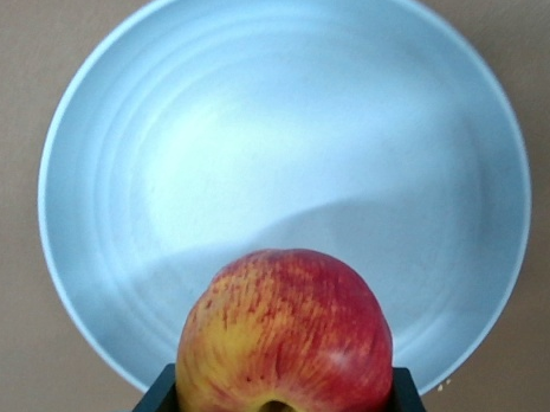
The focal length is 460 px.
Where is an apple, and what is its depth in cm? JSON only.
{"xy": [284, 358], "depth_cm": 12.1}
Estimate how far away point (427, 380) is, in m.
0.21
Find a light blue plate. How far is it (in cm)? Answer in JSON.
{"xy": [284, 105], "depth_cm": 18.8}
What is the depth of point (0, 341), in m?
0.23
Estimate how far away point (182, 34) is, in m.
0.17
